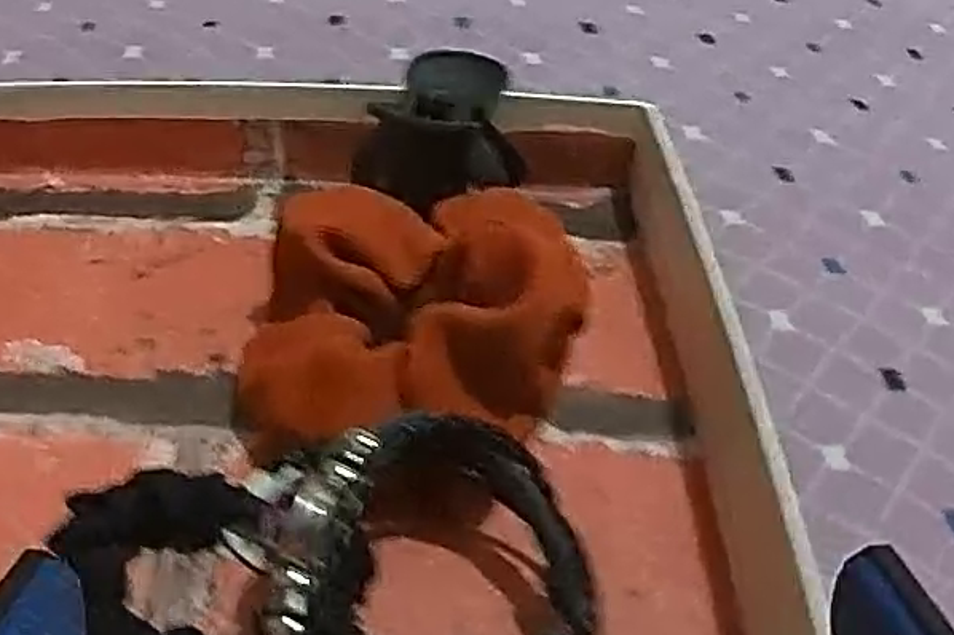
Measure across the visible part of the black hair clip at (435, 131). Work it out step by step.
Actual size ~ 4.0 cm
Edge pixels: (358, 147), (494, 120)
Size in pixels = sqrt((494 - 358)**2 + (147 - 120)**2) = 139 px
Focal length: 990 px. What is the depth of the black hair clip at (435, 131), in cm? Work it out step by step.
Depth = focal length * actual size / size in pixels = 990 * 4.0 / 139 = 28.5 cm
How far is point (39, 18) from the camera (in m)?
0.40
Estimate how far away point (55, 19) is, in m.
0.40
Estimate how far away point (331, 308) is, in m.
0.23
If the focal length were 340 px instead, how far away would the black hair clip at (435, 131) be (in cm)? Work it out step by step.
Depth = focal length * actual size / size in pixels = 340 * 4.0 / 139 = 9.8 cm
